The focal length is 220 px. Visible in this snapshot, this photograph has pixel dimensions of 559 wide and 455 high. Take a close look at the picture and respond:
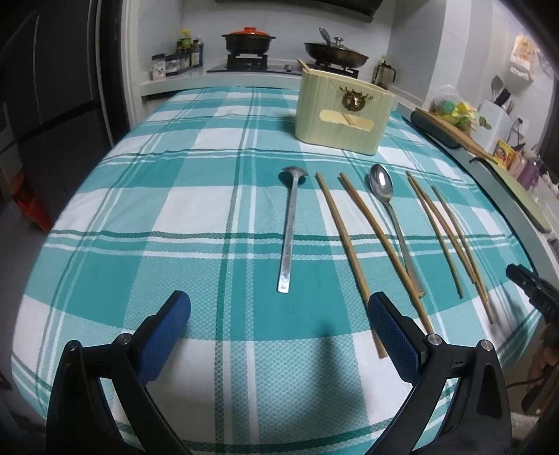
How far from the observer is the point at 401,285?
6.94 inches

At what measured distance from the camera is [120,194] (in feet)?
0.73

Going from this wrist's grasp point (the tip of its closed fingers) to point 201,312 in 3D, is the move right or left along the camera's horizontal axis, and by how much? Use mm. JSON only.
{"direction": "left", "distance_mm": 56}

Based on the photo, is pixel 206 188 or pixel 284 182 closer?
pixel 206 188

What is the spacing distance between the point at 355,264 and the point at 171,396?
184mm

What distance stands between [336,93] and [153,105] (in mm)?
725

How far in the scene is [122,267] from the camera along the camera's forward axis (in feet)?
0.52

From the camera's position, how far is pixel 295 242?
0.20 m

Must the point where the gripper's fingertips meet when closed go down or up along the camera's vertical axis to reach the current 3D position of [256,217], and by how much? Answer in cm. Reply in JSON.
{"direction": "up", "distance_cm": 5.0}

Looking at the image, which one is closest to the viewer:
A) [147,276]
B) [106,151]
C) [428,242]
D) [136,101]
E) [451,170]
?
[147,276]

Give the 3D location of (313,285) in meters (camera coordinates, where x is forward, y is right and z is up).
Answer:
(0.172, 0.029, -0.044)

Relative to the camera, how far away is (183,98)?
1.744 ft

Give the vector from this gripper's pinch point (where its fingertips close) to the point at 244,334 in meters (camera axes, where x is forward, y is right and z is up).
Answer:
(0.008, -0.023, -0.037)

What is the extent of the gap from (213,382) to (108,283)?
4.94 inches

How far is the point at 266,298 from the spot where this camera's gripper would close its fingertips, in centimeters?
3.4

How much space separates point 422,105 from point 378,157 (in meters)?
0.82

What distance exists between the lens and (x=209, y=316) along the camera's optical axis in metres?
0.14

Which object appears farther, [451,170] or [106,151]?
[106,151]

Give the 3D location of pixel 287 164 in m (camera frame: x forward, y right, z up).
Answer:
(0.295, 0.014, 0.095)

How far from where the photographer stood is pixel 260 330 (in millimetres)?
142

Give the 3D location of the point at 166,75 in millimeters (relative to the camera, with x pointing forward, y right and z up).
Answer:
(632, -462, 648)

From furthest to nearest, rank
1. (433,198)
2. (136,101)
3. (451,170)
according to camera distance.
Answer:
(136,101)
(451,170)
(433,198)

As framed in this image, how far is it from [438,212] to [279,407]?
0.33 meters

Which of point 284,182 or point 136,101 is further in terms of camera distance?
point 136,101

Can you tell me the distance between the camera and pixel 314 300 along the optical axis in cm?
16.3

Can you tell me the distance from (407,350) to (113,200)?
31.3 centimetres

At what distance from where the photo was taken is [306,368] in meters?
0.12
